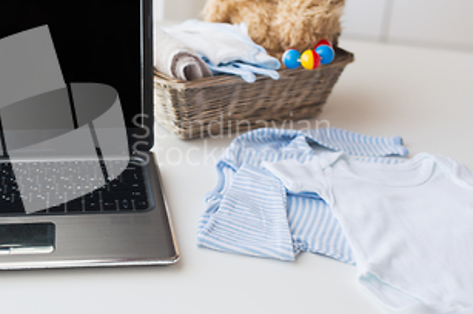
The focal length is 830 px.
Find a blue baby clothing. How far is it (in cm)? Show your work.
Location: (267, 200)
Opposite edges: (197, 239), (398, 137)
Size in pixels = √((398 - 197)² + (239 - 137)²) = 225 px
True size ≈ 24.4 cm
Distance from the camera = focal length × true size / size in pixels = 830 × 24.4 / 225 = 90.0 cm
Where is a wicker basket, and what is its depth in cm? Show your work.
Location: (244, 99)
Opposite edges: (154, 114), (353, 59)
Size in pixels = √((353 - 154)² + (114 - 59)²) = 206 px
True size ≈ 26.8 cm
Distance from the camera = focal length × true size / size in pixels = 830 × 26.8 / 206 = 108.0 cm
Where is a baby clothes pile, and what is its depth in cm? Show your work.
Location: (210, 51)
Opposite edges: (154, 45), (279, 62)
Size in pixels = √((279 - 154)² + (62 - 45)²) = 126 px
True size ≈ 16.3 cm
Distance from the camera = focal length × true size / size in pixels = 830 × 16.3 / 126 = 107.4 cm
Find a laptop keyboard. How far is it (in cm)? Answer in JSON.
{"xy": [5, 190], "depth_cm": 90.0}
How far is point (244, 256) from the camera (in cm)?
84.2
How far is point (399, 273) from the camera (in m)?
0.804
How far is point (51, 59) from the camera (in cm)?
96.4
